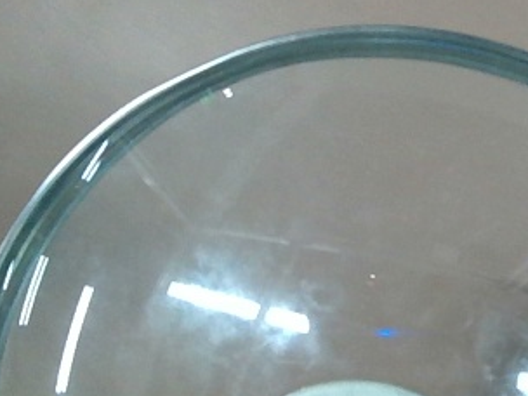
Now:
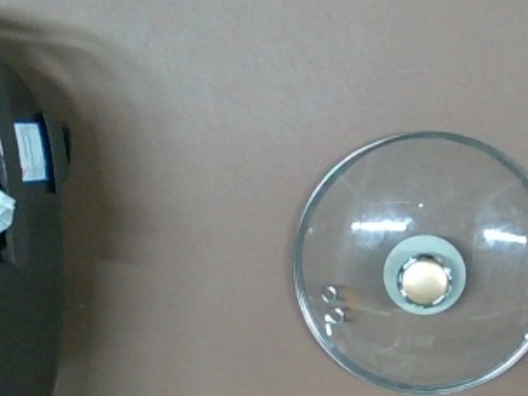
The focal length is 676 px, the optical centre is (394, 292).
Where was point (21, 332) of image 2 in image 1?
out of view
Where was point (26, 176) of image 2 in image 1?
out of view
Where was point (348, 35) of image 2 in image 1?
out of view
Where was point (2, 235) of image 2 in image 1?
out of view
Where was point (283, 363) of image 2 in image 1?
out of view
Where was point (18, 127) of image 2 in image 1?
out of view
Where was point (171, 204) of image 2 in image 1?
out of view
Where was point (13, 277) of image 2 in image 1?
out of view
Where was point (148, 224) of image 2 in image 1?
out of view
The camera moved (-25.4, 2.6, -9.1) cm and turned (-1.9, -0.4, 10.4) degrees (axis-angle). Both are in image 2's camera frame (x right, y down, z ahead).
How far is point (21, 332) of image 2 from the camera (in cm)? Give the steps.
In image 1: out of view, so can't triangulate
Estimated depth ≈ 52.4 cm
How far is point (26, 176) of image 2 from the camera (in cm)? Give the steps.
In image 1: out of view, so can't triangulate
Estimated depth ≈ 49.9 cm
